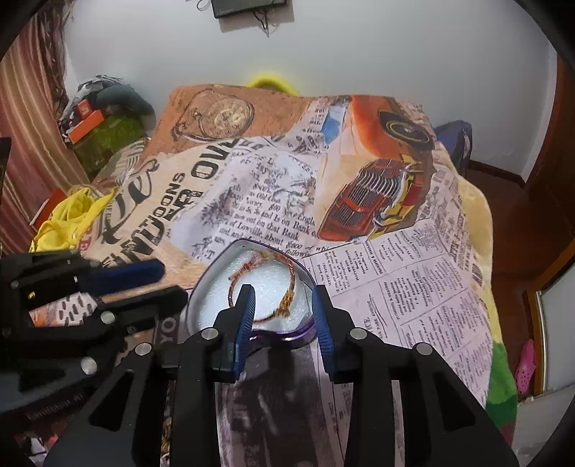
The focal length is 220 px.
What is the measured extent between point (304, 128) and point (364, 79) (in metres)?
0.873

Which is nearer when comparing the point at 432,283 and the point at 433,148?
the point at 432,283

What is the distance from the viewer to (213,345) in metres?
0.070

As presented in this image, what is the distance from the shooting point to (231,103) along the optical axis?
0.459 m

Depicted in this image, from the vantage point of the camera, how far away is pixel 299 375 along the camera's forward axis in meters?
0.135

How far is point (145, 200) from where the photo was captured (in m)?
0.282

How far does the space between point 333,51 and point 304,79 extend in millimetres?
242

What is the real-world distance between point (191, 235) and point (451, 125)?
1369 millimetres

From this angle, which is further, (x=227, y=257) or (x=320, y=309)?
(x=227, y=257)

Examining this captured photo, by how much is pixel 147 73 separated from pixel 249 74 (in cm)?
76.3

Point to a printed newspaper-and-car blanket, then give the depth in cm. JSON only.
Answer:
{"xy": [395, 272], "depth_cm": 17.5}

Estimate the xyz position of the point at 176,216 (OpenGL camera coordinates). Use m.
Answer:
(-0.116, 0.025, -0.231)

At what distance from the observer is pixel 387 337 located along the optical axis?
141mm

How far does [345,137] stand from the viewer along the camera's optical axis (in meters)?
0.410

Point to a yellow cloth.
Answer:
(68, 219)

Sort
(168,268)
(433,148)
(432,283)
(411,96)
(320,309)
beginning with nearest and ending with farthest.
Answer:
(320,309) → (432,283) → (168,268) → (433,148) → (411,96)

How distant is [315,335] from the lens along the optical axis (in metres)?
0.153

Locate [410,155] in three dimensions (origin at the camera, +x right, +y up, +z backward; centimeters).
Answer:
(25.3, 16.2, -35.7)

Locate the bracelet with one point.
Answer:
(262, 283)

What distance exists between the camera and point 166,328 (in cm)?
17.4

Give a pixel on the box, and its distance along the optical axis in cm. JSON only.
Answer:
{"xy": [287, 336], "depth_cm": 13.5}
